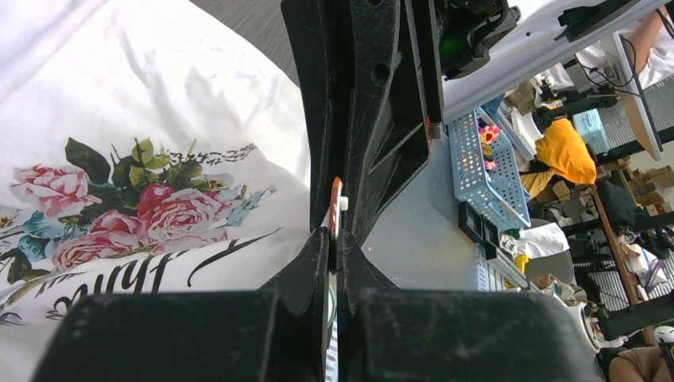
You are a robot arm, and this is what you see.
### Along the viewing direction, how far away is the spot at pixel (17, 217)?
252 mm

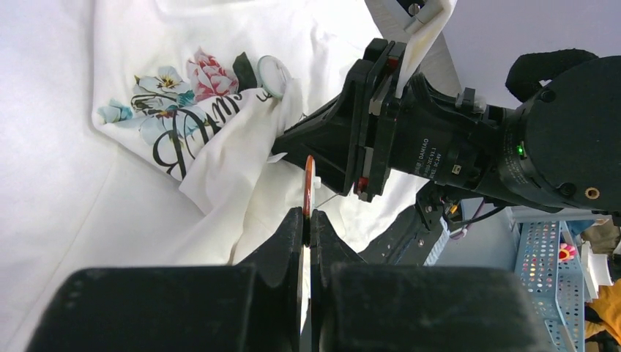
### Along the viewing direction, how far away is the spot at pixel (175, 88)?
247 mm

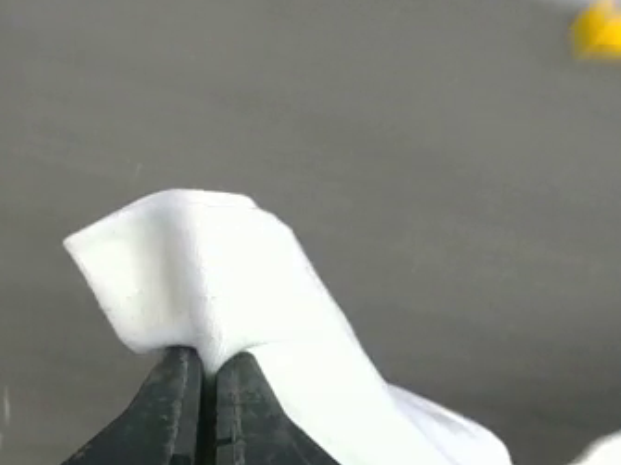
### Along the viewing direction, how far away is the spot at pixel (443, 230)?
502 mm

